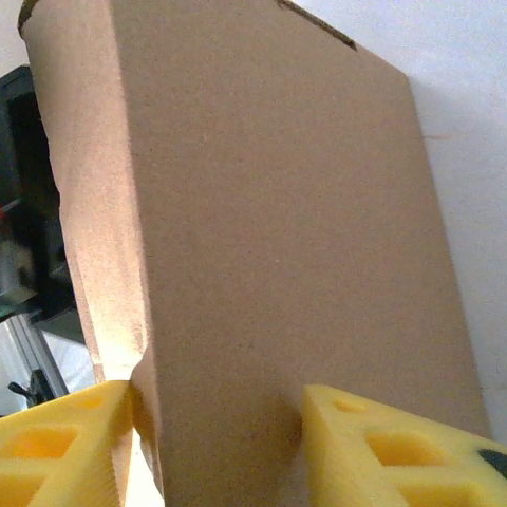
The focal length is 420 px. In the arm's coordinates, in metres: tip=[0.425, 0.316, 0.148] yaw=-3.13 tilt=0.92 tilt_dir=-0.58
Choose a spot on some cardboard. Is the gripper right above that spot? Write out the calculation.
Cardboard: at (252, 224)
Spot straight below the gripper: (220, 401)
Offset right in the picture ≈ -0.001 m
Offset up in the picture ≈ 0.041 m
Picture right, in the arm's axes = (cos(yaw), sin(yaw)) = (cos(-3.13), sin(-3.13)) = (-1.000, -0.012)
Picture up, in the arm's axes = (-sin(yaw), cos(yaw)) = (0.012, -1.000)
Move = offset right × picture right + offset up × picture up = -0.001 × (-1.000, -0.012) + 0.041 × (0.012, -1.000) = (0.001, -0.041) m
New position = tip + move = (0.425, 0.316) + (0.001, -0.041) = (0.426, 0.275) m
Length of the move = √(0.001² + (-0.041)²) = 0.041 m
Lined up (within 0.02 m)? 0.041 ≥ 0.02, so no
